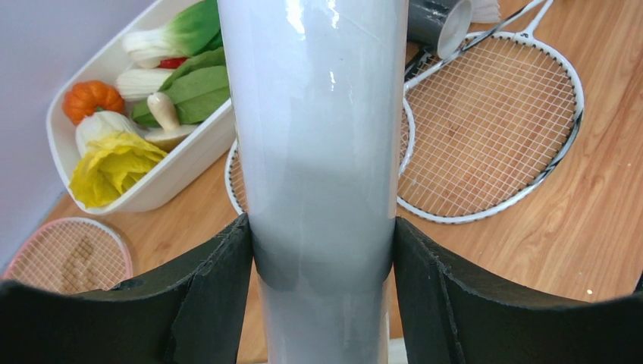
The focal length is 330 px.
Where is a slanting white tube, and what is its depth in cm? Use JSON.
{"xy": [315, 49], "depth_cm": 8.6}
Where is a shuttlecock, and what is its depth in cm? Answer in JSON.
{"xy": [485, 17], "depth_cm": 40.1}
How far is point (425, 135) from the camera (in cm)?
38.4
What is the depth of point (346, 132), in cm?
9.6
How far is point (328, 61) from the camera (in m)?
0.088
